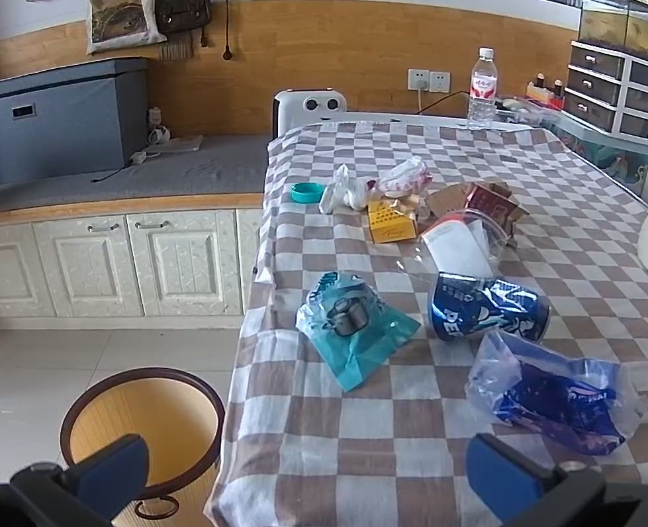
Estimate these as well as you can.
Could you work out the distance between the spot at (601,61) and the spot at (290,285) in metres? 1.44 m.
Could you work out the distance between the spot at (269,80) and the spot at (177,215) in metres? 0.69 m.
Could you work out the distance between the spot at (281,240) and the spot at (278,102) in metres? 0.98 m.
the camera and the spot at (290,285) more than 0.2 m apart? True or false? True.
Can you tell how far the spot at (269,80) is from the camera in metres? 1.76 m.
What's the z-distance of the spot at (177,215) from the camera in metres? 1.41 m.
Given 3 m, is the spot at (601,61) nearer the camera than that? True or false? True.
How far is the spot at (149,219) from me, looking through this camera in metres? 1.41 m.
